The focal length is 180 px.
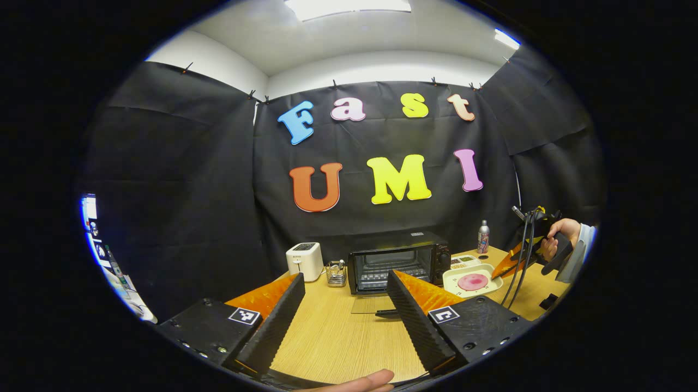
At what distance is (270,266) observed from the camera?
37.96 inches

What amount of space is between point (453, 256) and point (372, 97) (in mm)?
1181

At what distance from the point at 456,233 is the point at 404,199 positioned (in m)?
0.383

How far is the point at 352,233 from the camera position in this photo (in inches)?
36.17

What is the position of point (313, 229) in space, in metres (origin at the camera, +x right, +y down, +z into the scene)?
(-0.184, 0.190, 0.949)

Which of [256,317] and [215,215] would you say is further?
[215,215]

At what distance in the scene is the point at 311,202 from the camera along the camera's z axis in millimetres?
965

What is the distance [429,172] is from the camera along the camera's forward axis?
88.5cm

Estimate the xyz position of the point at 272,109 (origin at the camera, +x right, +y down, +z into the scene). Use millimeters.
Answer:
(-535, -740, 1026)

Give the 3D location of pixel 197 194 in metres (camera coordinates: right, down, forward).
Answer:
(-0.706, -0.026, 0.597)

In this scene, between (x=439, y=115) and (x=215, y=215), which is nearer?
(x=215, y=215)

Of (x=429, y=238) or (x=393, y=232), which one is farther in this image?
(x=393, y=232)

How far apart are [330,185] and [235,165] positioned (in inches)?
22.52

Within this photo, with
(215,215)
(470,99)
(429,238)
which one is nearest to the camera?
(429,238)

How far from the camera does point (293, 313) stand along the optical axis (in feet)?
0.326

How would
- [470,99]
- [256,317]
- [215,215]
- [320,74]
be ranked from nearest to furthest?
[256,317] < [215,215] < [470,99] < [320,74]

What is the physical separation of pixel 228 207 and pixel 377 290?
0.824 metres

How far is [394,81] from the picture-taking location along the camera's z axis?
3.089 feet

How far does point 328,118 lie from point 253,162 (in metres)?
0.569

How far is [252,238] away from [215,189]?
382 millimetres

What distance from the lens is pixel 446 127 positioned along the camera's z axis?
85.0cm

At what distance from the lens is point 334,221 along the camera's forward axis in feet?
3.076

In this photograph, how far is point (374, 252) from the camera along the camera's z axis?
49.4 centimetres
